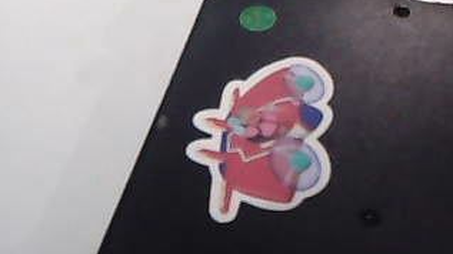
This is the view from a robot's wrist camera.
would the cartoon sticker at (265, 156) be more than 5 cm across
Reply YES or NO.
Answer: NO
